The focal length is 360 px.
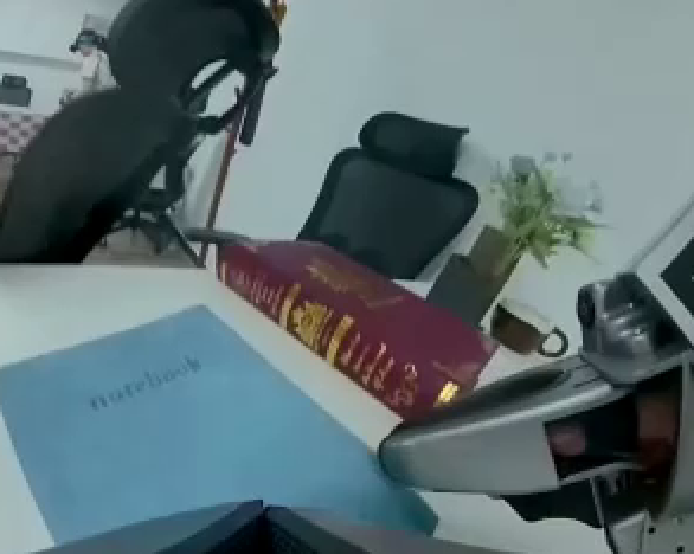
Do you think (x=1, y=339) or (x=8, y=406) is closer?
(x=8, y=406)

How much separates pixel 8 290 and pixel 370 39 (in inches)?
59.45

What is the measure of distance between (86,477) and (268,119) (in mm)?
1924

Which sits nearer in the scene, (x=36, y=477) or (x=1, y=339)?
(x=36, y=477)

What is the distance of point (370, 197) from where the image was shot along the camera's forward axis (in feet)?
3.59

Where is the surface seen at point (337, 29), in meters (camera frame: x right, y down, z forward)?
(-0.003, -1.094, 1.442)

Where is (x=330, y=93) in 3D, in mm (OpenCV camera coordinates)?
(-49, -784, 1459)

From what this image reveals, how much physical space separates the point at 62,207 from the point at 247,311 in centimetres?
20.4

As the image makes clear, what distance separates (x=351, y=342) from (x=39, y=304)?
0.25 meters

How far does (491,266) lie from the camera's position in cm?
53.7

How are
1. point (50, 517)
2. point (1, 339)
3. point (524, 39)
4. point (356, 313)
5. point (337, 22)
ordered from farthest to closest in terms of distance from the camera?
point (337, 22)
point (524, 39)
point (356, 313)
point (1, 339)
point (50, 517)

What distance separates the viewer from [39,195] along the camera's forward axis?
0.699 ft

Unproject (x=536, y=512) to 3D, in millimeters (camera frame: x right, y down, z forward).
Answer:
(102, 115, 153)

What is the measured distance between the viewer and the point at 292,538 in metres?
0.07

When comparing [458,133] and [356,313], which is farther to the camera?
[458,133]

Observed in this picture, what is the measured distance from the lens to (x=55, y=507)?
0.310ft

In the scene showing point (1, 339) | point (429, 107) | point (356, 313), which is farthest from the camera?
point (429, 107)

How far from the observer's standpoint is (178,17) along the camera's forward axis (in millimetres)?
287

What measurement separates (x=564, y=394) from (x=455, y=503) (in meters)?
0.13

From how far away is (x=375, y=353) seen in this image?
273 millimetres

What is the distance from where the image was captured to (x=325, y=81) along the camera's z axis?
4.861 ft

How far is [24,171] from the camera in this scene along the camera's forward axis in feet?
0.63

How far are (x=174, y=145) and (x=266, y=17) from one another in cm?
19.2
